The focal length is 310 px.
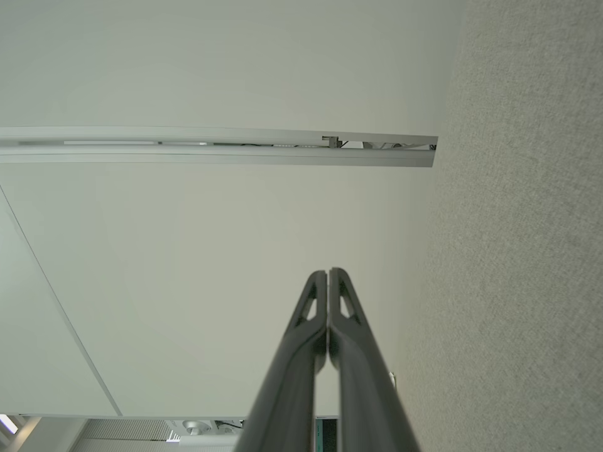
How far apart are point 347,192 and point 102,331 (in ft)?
2.685

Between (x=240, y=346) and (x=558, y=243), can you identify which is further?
(x=240, y=346)

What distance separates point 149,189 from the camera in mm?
744

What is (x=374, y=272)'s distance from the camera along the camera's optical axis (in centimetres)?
80.0

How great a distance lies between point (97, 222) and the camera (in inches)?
30.80

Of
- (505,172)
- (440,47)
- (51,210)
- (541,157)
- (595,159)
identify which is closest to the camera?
(595,159)

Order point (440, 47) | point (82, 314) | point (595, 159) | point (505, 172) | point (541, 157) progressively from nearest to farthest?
point (595, 159)
point (541, 157)
point (505, 172)
point (440, 47)
point (82, 314)

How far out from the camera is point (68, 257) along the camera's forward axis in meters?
0.821

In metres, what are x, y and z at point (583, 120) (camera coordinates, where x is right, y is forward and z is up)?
(0.151, 0.155, 0.057)

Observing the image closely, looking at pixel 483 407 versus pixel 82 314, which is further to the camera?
pixel 82 314

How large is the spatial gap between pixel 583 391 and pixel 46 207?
98.6 cm

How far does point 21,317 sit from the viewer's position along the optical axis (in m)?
0.881

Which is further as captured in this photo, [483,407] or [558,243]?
[483,407]

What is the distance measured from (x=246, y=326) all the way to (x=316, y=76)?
675 millimetres

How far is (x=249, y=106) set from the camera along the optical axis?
2.201 feet

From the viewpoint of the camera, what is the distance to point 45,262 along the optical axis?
831 mm

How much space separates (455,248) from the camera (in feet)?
0.981

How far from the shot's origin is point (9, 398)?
1006 mm

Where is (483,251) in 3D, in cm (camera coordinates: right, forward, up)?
(15.0, 24.3, -2.1)

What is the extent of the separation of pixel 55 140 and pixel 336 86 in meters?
0.609

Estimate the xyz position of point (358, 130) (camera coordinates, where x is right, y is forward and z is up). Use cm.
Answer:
(12.4, 67.4, 20.4)

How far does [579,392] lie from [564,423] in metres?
0.023

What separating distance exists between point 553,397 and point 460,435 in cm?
13.6
